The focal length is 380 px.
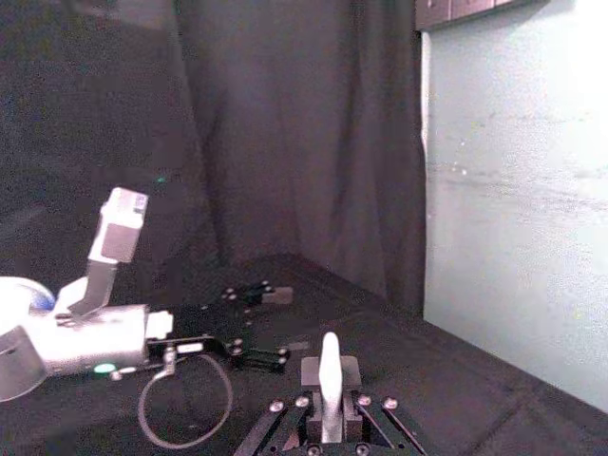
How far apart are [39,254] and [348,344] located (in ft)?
1.980

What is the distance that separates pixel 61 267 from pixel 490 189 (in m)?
0.866

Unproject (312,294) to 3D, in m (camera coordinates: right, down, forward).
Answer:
(0.016, 0.121, 0.685)

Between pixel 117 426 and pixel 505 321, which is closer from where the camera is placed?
pixel 117 426

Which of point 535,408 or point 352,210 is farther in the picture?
point 352,210

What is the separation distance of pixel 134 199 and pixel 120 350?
140 millimetres

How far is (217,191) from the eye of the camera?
80.0cm

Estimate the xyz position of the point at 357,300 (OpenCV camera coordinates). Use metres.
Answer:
(0.094, 0.125, 0.650)

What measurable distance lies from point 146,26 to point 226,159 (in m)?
0.275

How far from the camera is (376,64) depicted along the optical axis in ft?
2.617

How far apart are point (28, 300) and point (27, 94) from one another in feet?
1.564

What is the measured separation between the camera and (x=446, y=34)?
0.761 metres

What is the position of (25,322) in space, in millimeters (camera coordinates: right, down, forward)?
(-226, 76, 301)

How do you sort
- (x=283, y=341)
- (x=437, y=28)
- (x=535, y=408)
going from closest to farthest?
(x=535, y=408) → (x=283, y=341) → (x=437, y=28)

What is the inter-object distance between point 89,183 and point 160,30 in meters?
0.309

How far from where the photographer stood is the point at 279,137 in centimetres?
80.8

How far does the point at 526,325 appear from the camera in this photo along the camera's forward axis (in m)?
0.744

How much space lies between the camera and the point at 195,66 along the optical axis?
0.706 m

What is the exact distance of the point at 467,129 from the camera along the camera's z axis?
766 mm

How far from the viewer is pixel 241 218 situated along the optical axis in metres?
0.845

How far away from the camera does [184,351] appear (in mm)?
352

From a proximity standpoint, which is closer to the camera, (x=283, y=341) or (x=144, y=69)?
(x=283, y=341)

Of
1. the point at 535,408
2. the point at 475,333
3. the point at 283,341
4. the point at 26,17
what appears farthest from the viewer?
the point at 475,333
